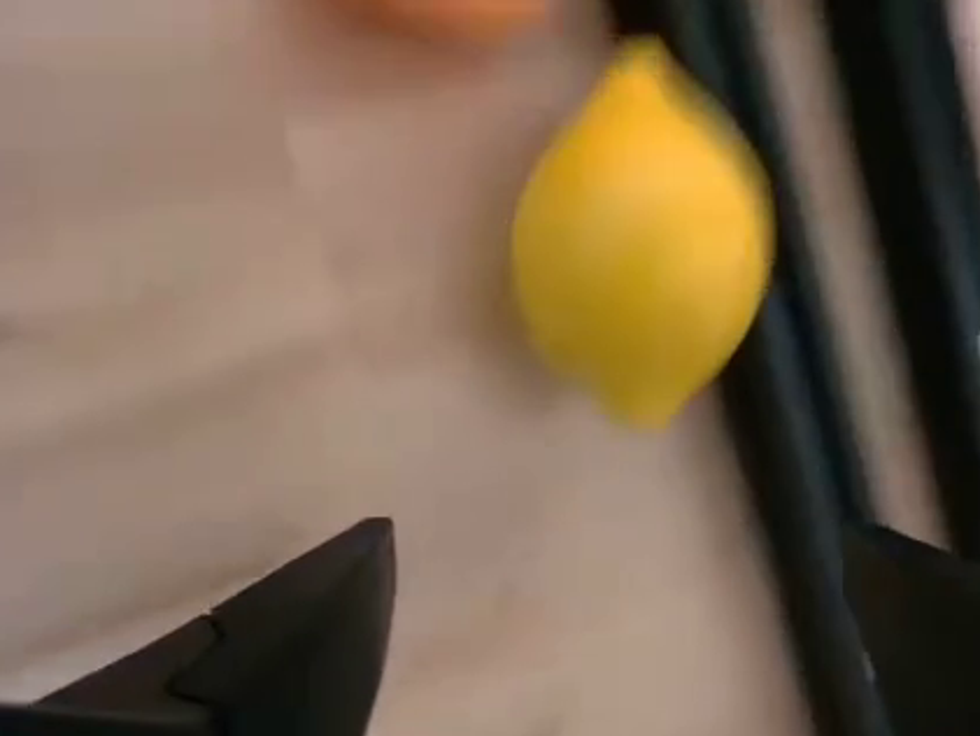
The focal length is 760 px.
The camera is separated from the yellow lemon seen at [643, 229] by 4.7 inches.
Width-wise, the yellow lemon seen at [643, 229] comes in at 1.7 inches.
